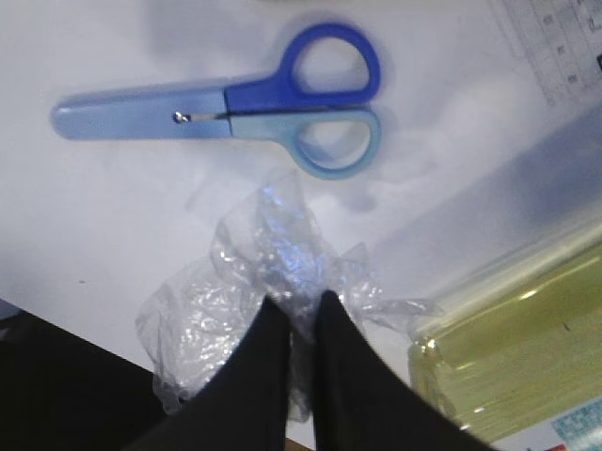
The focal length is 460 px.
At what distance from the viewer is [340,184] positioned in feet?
0.608

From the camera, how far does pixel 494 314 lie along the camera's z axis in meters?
0.200

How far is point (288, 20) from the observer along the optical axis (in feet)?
0.524

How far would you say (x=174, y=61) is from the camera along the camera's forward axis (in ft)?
0.557

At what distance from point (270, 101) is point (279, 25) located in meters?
0.026

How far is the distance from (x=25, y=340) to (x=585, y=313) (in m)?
0.496

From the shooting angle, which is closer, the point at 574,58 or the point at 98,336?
the point at 574,58

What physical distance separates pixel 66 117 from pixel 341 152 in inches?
4.20

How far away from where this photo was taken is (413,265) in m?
0.199

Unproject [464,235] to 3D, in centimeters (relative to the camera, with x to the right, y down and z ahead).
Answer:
(6.6, 1.1, 19.0)

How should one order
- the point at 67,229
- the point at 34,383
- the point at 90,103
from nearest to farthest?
1. the point at 90,103
2. the point at 67,229
3. the point at 34,383

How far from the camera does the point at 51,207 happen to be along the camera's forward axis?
20.4 cm

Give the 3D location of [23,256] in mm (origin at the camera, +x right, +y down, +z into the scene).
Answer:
(-131, 23, 218)

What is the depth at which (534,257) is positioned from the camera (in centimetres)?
19.1

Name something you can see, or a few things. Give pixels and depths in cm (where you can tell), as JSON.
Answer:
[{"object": "crumpled clear plastic sheet", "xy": [255, 272]}, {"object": "blue scissors", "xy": [236, 107], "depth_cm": 16.8}]

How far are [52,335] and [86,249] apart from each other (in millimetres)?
344

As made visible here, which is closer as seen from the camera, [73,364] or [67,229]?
[67,229]

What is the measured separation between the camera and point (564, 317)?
0.638ft
